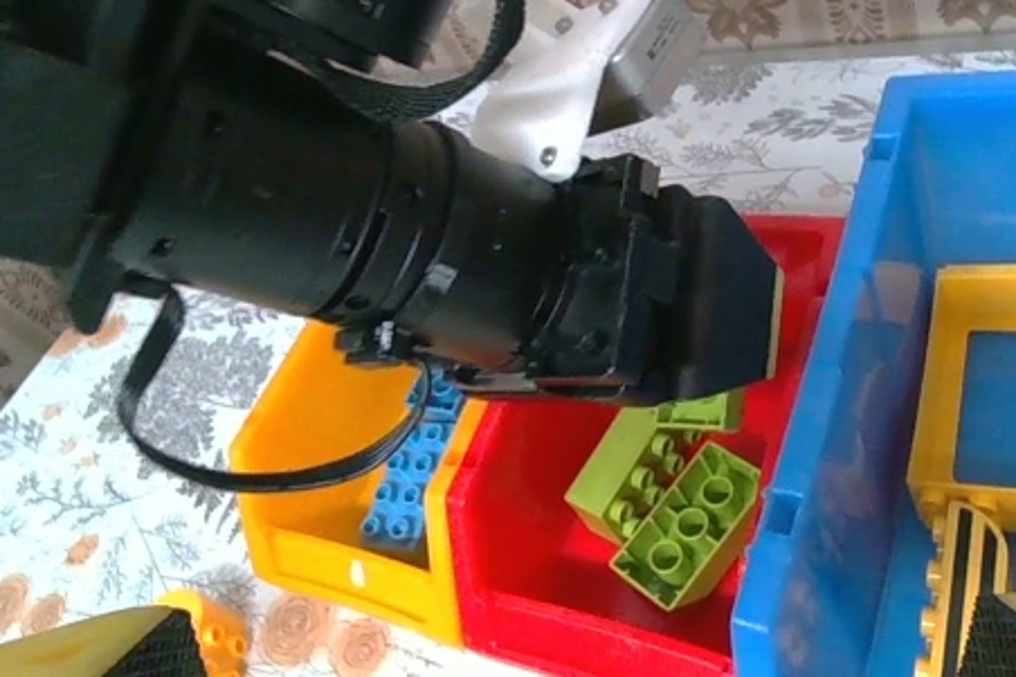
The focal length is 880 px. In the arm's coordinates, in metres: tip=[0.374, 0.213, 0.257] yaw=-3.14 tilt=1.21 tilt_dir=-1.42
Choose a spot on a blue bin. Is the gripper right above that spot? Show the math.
Blue bin: pixel (814, 669)
Going straight down, the gripper lands: below the image
Offset right in the image ≈ 0.002 m
Offset up in the image ≈ 0.053 m
Image right, in the arm's axes = (cos(yaw), sin(yaw)) = (cos(-3.14), sin(-3.14)) = (-1.000, -0.002)
Image up, in the arm's axes = (-sin(yaw), cos(yaw)) = (0.002, -1.000)
Move = offset right * image right + offset up * image up = 0.002 * (-1.000, -0.002) + 0.053 * (0.002, -1.000) = (-0.002, -0.053) m
Goal = tip + move = (0.374, 0.213) + (-0.002, -0.053) = (0.372, 0.160) m
Length of the move = sqrt((-0.002)^2 + (-0.053)^2) = 0.053 m
Lined up (within 0.02 m)? 0.053 >= 0.02, so no
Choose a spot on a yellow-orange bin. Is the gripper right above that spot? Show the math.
Yellow-orange bin: pixel (331, 545)
Going straight down, the gripper lands: below the image
Offset right in the image ≈ -0.190 m
Offset up in the image ≈ 0.142 m
Image right, in the arm's axes = (cos(yaw), sin(yaw)) = (cos(-3.14), sin(-3.14)) = (-1.000, -0.002)
Image up, in the arm's axes = (-sin(yaw), cos(yaw)) = (0.002, -1.000)
Move = offset right * image right + offset up * image up = -0.190 * (-1.000, -0.002) + 0.142 * (0.002, -1.000) = (0.190, -0.142) m
Goal = tip + move = (0.374, 0.213) + (0.190, -0.142) = (0.564, 0.071) m
Length of the move = sqrt(0.190^2 + (-0.142)^2) = 0.237 m
Lined up (within 0.02 m)? 0.237 >= 0.02, so no
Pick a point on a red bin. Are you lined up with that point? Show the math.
Red bin: pixel (590, 635)
Going straight down, the gripper lands: below the image
Offset right in the image ≈ -0.075 m
Offset up in the image ≈ 0.086 m
Image right, in the arm's axes = (cos(yaw), sin(yaw)) = (cos(-3.14), sin(-3.14)) = (-1.000, -0.002)
Image up, in the arm's axes = (-sin(yaw), cos(yaw)) = (0.002, -1.000)
Move = offset right * image right + offset up * image up = -0.075 * (-1.000, -0.002) + 0.086 * (0.002, -1.000) = (0.075, -0.086) m
Goal = tip + move = (0.374, 0.213) + (0.075, -0.086) = (0.449, 0.127) m
Length of the move = sqrt(0.075^2 + (-0.086)^2) = 0.114 m
Lined up (within 0.02 m)? 0.114 >= 0.02, so no
